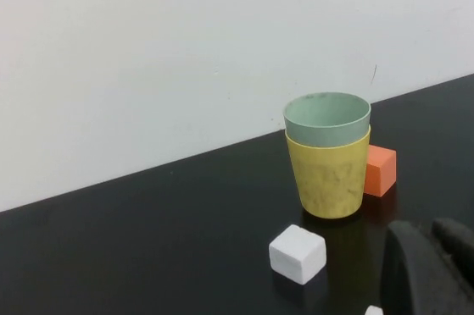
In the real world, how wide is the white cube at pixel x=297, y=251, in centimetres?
About 4.8 cm.
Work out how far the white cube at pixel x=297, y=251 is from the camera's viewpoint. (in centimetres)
About 42.5 cm.
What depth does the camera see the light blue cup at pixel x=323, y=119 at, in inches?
About 20.3 in.
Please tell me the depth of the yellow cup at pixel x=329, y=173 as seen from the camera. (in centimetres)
About 46.5 cm.
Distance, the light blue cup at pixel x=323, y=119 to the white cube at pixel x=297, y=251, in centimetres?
About 14.7 cm.
